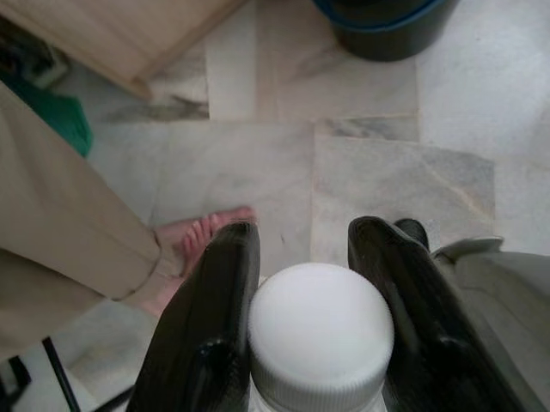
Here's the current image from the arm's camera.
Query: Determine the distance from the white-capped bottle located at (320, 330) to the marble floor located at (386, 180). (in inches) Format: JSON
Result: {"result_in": 24.2}
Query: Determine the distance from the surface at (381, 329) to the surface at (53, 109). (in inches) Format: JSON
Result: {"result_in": 37.8}
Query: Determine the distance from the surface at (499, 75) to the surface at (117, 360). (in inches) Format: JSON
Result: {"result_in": 38.9}
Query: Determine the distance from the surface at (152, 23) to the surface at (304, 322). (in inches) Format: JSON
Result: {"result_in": 28.4}
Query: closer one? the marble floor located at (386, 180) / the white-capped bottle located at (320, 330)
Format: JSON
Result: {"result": "white-capped bottle"}
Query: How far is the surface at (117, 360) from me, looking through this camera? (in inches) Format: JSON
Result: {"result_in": 31.8}
